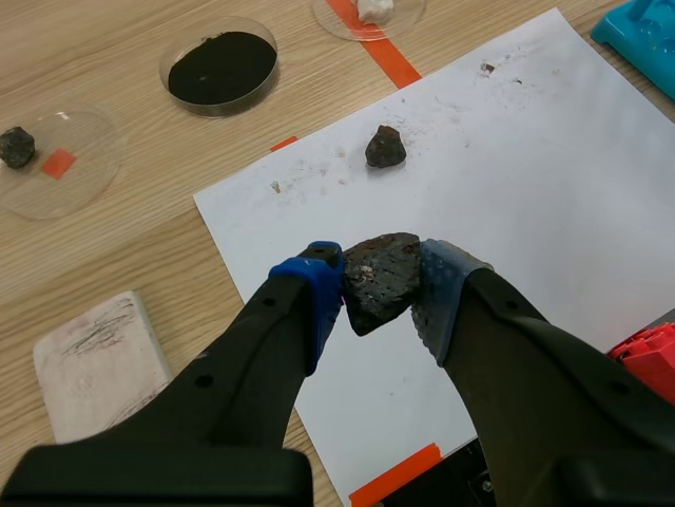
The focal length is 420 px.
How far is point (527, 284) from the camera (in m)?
0.23
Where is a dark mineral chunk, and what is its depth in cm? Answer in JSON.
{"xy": [383, 268], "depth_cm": 12.7}
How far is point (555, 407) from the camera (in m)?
0.08
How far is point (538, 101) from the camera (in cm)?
28.0
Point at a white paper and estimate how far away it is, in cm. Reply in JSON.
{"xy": [538, 168], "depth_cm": 26.1}
